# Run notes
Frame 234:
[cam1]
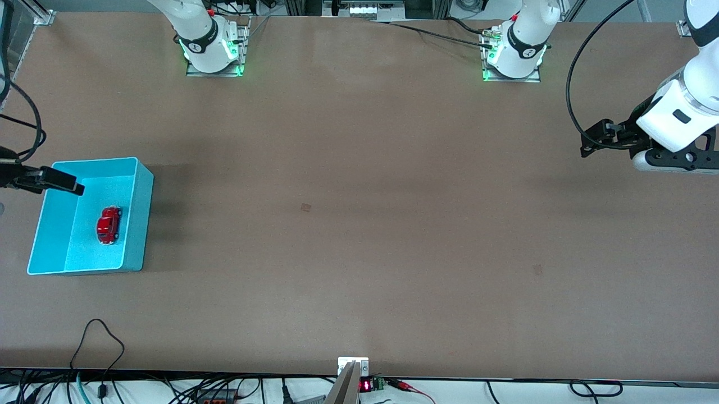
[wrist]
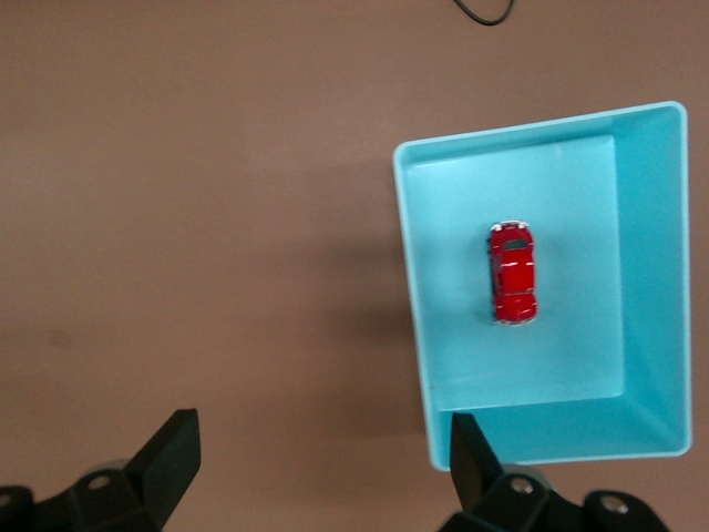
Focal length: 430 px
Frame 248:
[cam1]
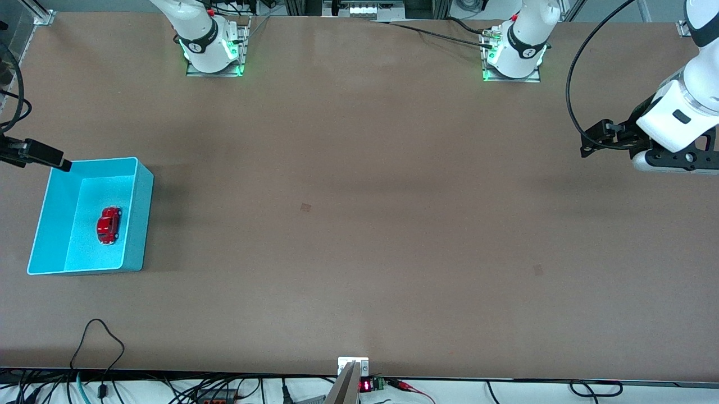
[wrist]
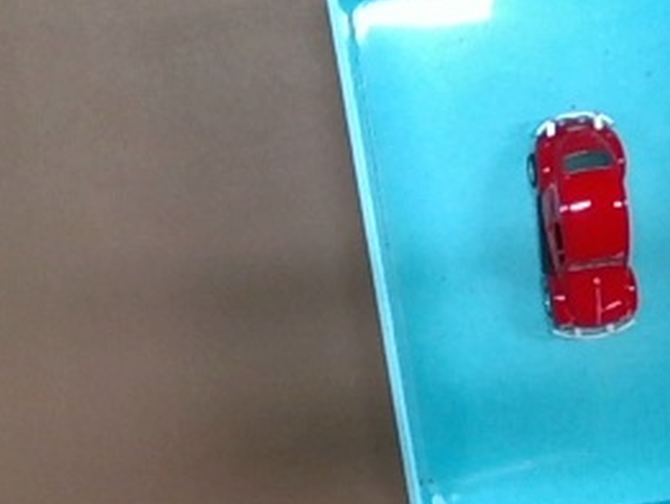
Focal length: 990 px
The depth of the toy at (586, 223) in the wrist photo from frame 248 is 0.50 m.
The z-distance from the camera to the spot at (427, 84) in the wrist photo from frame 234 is 0.46 m.
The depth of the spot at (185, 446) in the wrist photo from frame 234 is 0.14 m.
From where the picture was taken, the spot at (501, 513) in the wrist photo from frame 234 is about 0.09 m away.
